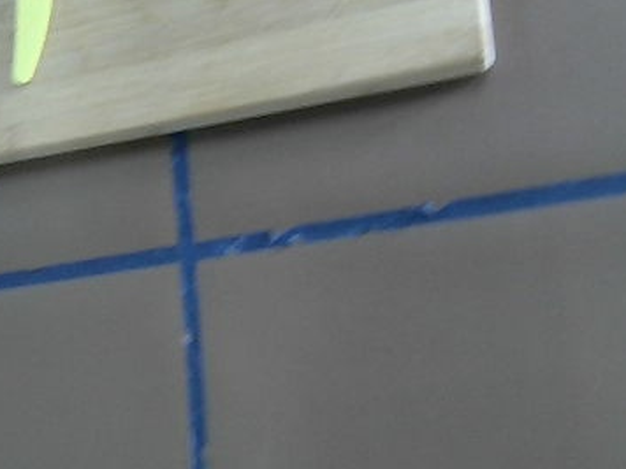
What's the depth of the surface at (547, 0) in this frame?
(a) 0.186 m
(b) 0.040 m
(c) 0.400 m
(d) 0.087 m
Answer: (c)
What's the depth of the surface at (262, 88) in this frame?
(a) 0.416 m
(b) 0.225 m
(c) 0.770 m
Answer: (a)
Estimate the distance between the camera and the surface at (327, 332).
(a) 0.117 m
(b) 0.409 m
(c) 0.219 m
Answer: (b)
